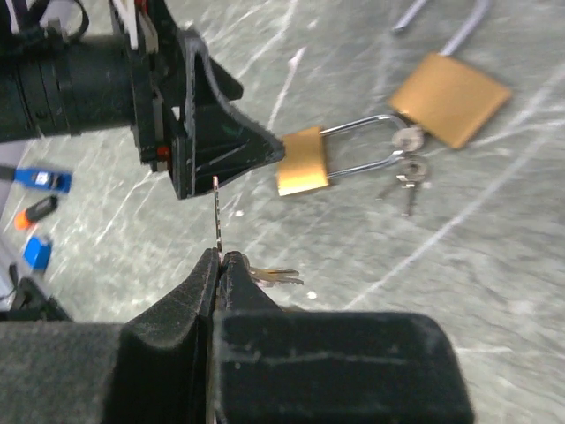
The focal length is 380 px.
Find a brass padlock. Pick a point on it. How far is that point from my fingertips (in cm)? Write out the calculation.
Where the fingertips would meet: pixel (225, 258), depth ≈ 14.9 cm
Brass padlock: pixel (449, 97), depth ≈ 27.9 cm
Forward = object depth − fingertip depth = 27.9 − 14.9 = 13.0 cm
Right of the fingertips ≈ 16.0 cm
Down from the fingertips ≈ -10.1 cm
Total distance = √(forward² + right² + down²) = √(13.0² + 16.0² + (-10.1)²) = 23.0 cm
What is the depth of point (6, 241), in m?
0.701
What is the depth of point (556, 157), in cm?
25.1
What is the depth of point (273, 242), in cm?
36.9
